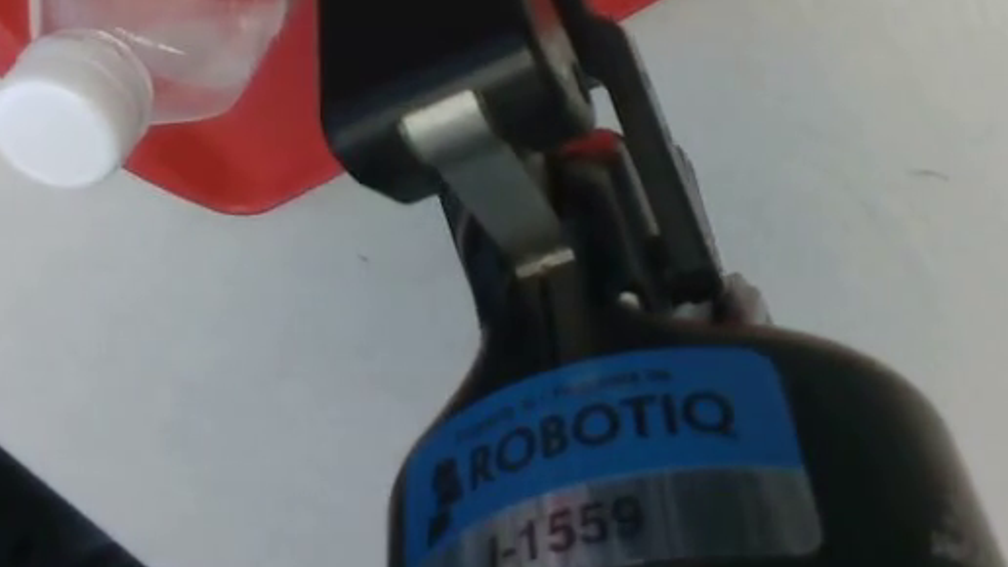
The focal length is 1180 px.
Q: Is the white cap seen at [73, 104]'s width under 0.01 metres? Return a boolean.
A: false
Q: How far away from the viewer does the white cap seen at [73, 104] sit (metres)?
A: 0.263 metres
